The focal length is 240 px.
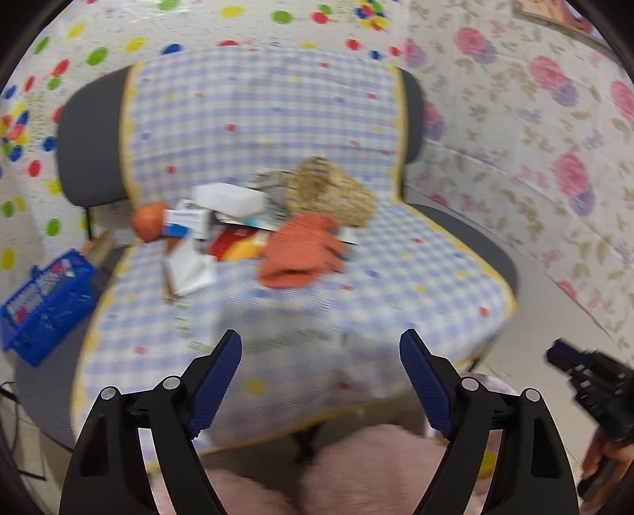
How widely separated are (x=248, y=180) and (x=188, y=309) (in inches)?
11.03

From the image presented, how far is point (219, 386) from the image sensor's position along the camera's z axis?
0.080 meters

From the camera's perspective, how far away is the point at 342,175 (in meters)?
0.314

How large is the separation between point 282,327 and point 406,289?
15.5cm

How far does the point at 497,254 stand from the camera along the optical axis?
364 mm

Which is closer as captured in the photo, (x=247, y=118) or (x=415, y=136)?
(x=247, y=118)

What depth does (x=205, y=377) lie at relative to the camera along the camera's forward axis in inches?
2.89

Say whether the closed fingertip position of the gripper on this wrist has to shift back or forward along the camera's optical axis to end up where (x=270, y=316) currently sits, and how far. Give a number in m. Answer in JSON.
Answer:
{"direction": "forward", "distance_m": 0.091}

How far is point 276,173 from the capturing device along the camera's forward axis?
35.2 cm

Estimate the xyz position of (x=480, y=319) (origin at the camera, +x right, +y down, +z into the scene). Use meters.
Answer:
(0.205, 0.063, 0.258)

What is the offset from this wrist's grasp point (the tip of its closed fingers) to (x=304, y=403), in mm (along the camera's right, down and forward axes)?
(-12, 79, 56)

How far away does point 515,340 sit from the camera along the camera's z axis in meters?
0.565

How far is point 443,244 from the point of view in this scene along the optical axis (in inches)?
15.04

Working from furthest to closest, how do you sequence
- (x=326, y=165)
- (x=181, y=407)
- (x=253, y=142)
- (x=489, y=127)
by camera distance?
(x=489, y=127) → (x=253, y=142) → (x=326, y=165) → (x=181, y=407)

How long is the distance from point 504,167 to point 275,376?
0.710m

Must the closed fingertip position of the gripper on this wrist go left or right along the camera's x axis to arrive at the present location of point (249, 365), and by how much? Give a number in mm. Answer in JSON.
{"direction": "left", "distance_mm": 56}

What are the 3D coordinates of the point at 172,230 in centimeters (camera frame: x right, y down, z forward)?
(-21.4, -5.8, 30.7)

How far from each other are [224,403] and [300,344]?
0.082 metres

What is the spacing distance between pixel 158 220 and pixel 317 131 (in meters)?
0.331

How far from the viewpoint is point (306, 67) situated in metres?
0.355

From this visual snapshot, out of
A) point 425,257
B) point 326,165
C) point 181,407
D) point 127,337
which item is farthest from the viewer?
point 425,257

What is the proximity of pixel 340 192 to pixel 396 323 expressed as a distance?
181mm

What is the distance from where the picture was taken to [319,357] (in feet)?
0.648

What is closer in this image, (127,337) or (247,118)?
(127,337)

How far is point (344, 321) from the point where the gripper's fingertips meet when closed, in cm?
10.3

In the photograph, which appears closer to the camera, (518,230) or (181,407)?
(181,407)

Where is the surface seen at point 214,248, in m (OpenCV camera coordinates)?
(-0.139, -0.029, 0.305)
